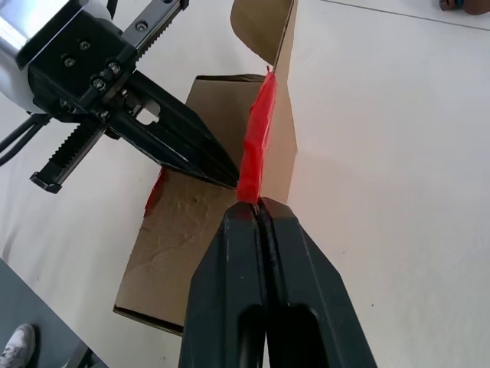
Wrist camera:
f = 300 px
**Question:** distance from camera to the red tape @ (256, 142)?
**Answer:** 3.7 in

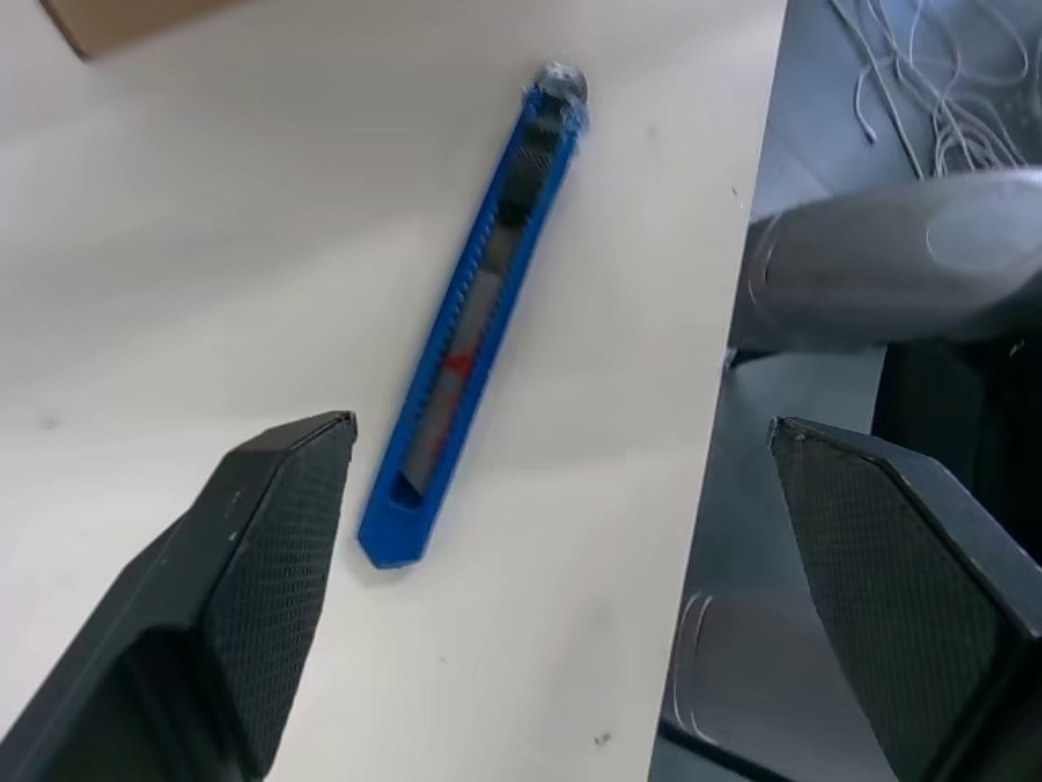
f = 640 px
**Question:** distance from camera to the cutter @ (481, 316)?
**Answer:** 5.8 in

